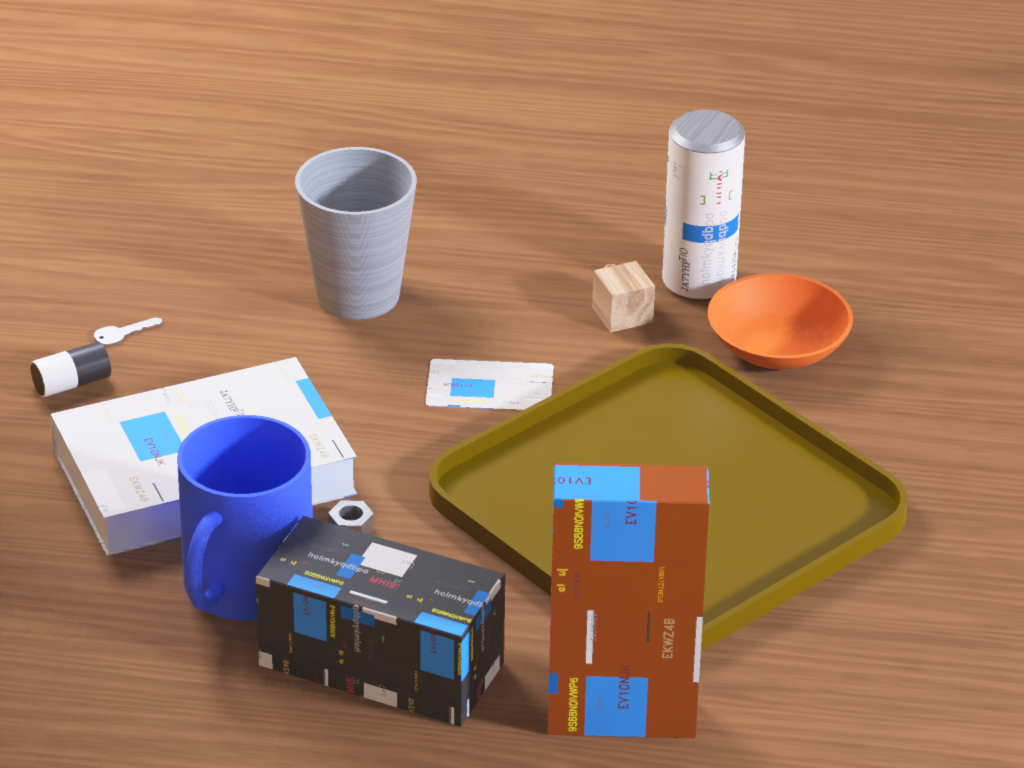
Estimate the real-world distance between the battery at 70,369 and the block at 623,296. 0.39 metres
What's the distance to the cup at 356,227 from the camera position? 2.50 metres
What distance separates the spot at 480,701 from the camera? 2.24 metres
What's the camera depth reading for the battery at 70,369? 2.48 metres
For this image, determine the depth of the spot at 531,110. 2.79 metres
Camera distance of the spot at 347,296? 2.55 metres
i need the depth for the block at 623,296 2.54 metres
What depth would a depth sensor at the camera report for the box at 627,599? 2.15 metres
